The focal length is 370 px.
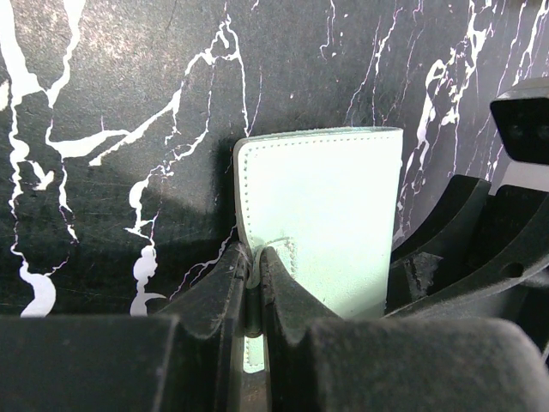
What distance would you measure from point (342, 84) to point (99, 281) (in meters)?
0.130

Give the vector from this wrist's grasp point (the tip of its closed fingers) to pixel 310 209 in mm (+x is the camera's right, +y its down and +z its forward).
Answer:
(24, -18, 0)

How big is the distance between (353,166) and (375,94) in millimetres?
57

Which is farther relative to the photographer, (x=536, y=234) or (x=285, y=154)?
(x=536, y=234)

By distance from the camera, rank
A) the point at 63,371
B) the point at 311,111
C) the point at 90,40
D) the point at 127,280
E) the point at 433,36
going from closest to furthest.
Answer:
1. the point at 63,371
2. the point at 90,40
3. the point at 127,280
4. the point at 311,111
5. the point at 433,36

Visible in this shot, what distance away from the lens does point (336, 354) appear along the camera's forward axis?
0.032 m

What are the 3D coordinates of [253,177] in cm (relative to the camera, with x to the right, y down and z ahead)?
(-0.8, -1.0, 13.4)

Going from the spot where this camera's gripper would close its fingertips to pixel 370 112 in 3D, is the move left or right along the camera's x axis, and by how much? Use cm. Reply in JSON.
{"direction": "right", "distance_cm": 5.7}

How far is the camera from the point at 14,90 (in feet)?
0.295

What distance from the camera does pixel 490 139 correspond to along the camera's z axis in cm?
30.5

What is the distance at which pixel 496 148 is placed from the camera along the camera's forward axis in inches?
12.59

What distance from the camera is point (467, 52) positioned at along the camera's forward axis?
24.2 cm

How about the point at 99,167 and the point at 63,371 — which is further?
the point at 99,167

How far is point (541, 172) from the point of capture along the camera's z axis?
208mm

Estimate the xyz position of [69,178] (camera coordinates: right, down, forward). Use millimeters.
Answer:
(-59, -8, 104)

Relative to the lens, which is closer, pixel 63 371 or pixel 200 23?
pixel 63 371

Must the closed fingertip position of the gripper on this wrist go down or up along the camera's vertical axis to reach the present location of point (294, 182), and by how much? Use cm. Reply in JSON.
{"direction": "up", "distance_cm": 2.8}

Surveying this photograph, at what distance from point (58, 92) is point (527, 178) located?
0.768 feet

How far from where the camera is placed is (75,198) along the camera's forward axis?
0.349 ft

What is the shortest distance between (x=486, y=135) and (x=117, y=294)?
11.59 inches

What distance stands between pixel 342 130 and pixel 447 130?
13.0 centimetres

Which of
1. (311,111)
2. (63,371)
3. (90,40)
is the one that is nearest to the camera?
(63,371)

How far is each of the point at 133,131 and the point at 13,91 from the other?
0.107 feet

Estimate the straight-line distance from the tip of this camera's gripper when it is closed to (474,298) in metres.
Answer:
0.098

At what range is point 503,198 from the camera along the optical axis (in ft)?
0.673

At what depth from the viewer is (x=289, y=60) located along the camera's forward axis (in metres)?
0.147

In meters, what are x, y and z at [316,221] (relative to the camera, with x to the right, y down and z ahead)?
(0.017, 0.006, 0.153)
